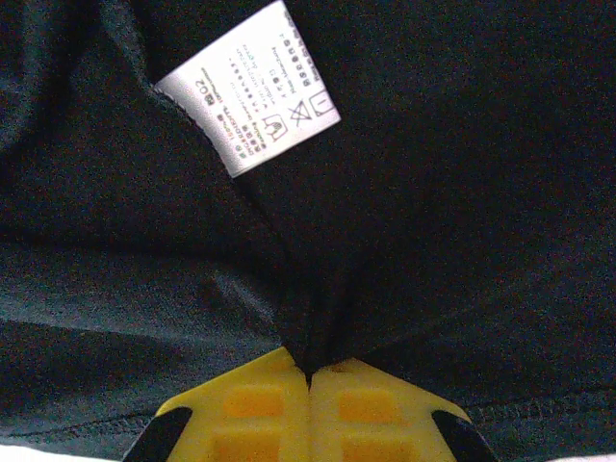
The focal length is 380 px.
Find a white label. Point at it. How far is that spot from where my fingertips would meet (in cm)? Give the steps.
Where the fingertips would meet: at (311, 366), depth ~ 9.4 cm
White label: at (253, 89), depth ~ 8.1 cm
Forward = object depth - fingertip depth = 8.1 - 9.4 = -1.3 cm
Right of the fingertips ~ -1.3 cm
Down from the fingertips ~ -6.4 cm
Straight-line distance = sqrt(forward**2 + right**2 + down**2) = sqrt((-1.3)**2 + (-1.3)**2 + (-6.4)**2) = 6.7 cm
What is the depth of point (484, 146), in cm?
8.2
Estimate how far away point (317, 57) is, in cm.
7.8
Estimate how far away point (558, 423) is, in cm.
9.4
